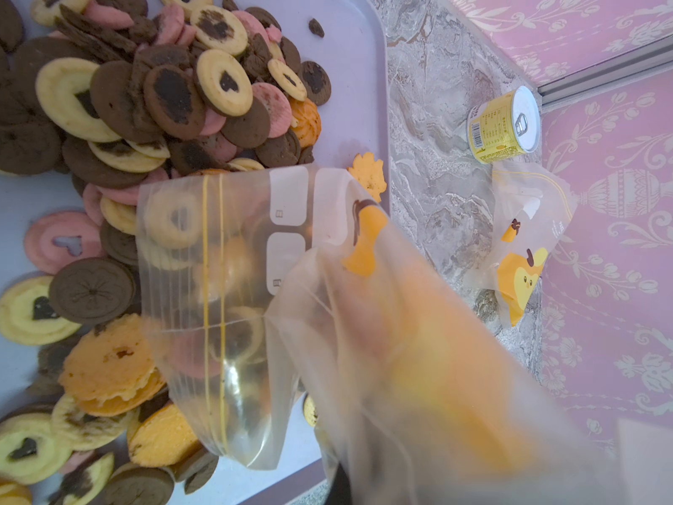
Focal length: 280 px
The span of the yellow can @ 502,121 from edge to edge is 9.3 cm.
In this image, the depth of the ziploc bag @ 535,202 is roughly 36.7 cm.
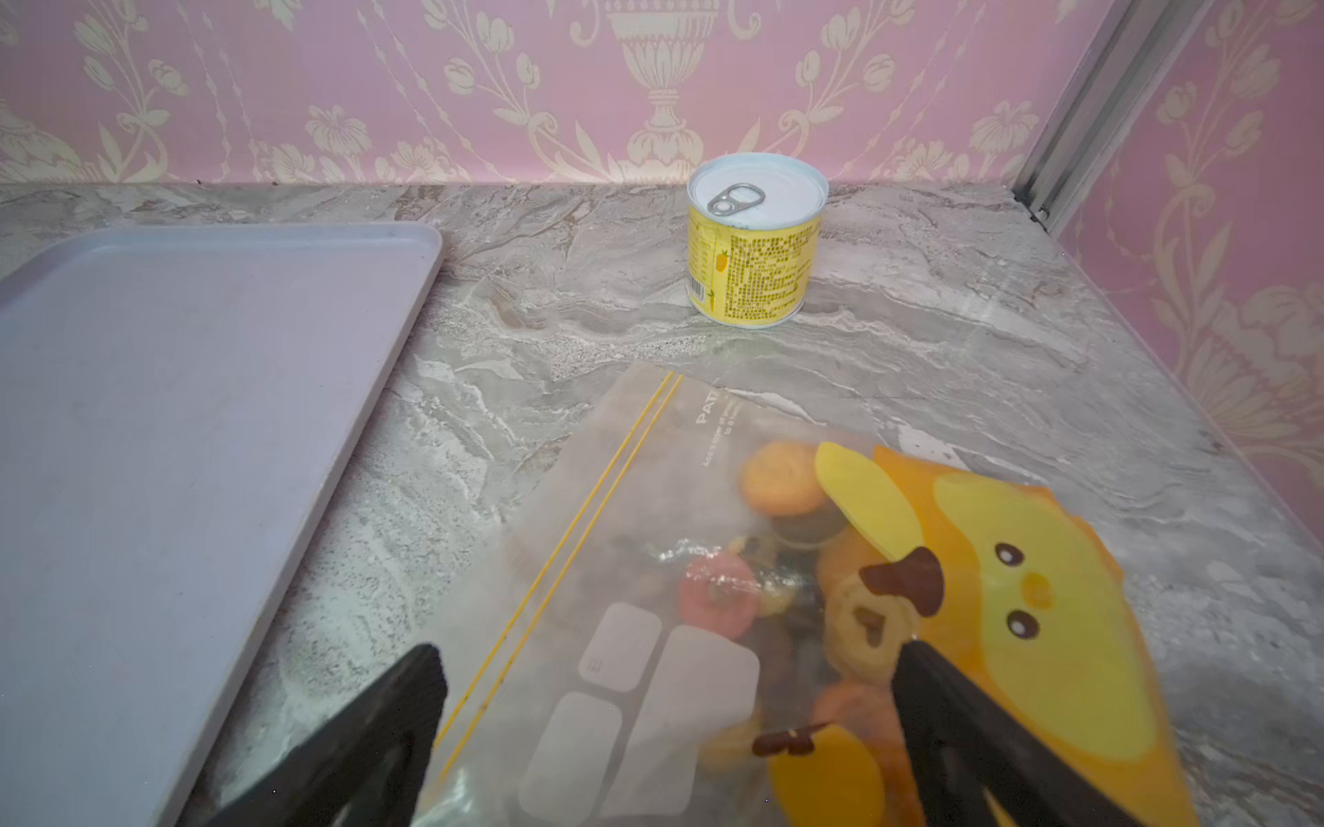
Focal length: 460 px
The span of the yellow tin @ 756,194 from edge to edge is 6.7 cm.
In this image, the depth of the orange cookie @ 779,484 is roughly 19.0 cm.
